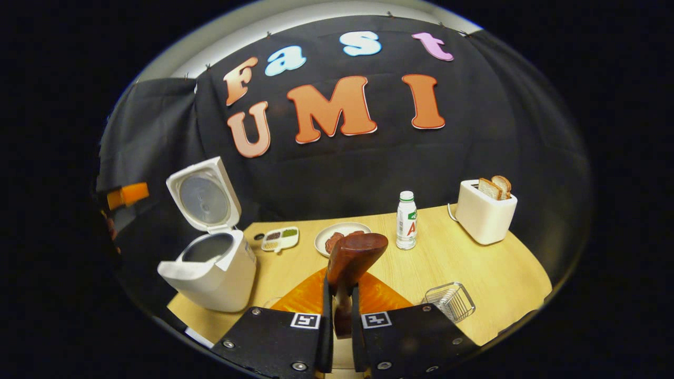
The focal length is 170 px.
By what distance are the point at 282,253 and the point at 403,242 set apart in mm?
422

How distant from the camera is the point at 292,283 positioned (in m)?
0.398

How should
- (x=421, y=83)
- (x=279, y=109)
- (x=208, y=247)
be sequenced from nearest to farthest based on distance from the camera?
(x=208, y=247), (x=421, y=83), (x=279, y=109)

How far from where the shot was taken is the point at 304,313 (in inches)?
2.51

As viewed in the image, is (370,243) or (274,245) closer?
(370,243)

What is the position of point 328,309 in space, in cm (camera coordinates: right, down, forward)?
(-0.6, 7.4, 7.4)

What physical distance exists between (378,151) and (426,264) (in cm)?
50.6

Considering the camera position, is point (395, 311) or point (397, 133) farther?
point (397, 133)

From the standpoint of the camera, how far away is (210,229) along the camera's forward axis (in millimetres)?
429

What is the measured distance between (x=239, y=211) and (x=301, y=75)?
2.232 feet

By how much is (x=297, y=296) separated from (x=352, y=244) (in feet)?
0.182

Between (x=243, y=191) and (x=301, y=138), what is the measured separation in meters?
0.499

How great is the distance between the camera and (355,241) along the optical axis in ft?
0.278

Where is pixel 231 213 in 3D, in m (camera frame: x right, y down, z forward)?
(-0.324, 0.071, 0.435)

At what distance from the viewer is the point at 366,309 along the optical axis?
0.243 feet

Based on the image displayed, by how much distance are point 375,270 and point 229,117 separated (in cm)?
102.3

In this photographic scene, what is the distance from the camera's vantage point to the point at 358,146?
66.3cm

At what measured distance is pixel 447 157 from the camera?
605mm

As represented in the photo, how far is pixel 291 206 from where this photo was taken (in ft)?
2.761

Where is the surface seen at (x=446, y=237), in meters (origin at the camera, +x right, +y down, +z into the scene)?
(0.348, 0.160, 0.445)

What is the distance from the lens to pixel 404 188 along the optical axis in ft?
2.300

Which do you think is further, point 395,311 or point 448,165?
point 448,165

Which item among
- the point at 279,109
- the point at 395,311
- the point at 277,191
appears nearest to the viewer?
the point at 395,311
